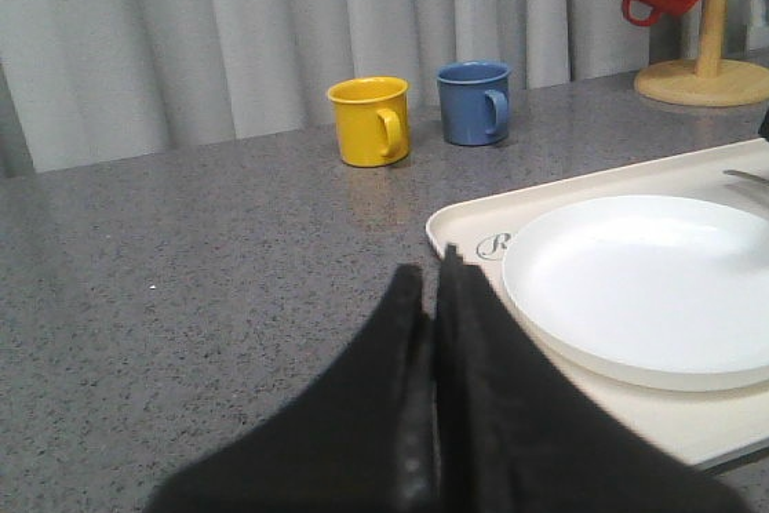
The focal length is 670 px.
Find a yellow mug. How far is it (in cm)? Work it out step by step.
Location: (372, 102)
Opposite edges: (336, 122), (406, 120)
Span in pixels = sqrt((406 - 336)^2 + (122 - 120)^2) = 70 px
True span ≈ 6.6 cm
Depth = focal length * true span / span in pixels = 670 * 6.6 / 70 = 63.2 cm
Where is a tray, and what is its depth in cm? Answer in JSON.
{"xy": [706, 429], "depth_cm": 30.9}
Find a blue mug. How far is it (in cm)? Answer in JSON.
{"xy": [473, 88], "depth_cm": 63.6}
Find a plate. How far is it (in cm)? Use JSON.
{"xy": [656, 291], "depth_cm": 40.6}
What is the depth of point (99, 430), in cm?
34.3
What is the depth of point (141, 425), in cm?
34.4
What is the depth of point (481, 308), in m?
0.101
